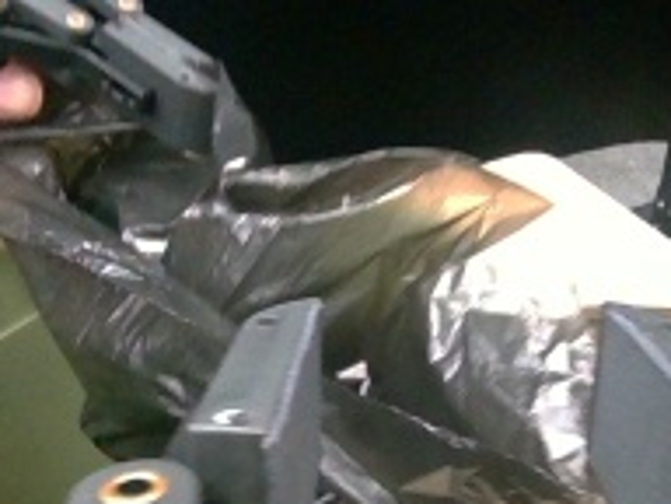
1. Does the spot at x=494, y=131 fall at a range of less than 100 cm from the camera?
No
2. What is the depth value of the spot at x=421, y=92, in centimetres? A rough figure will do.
141 cm
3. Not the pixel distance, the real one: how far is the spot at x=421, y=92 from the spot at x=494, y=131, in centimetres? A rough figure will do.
20 cm
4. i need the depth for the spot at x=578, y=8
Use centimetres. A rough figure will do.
143 cm
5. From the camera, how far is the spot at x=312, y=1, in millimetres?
1252 mm
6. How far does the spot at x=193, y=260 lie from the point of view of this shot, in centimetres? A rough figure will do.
21 cm
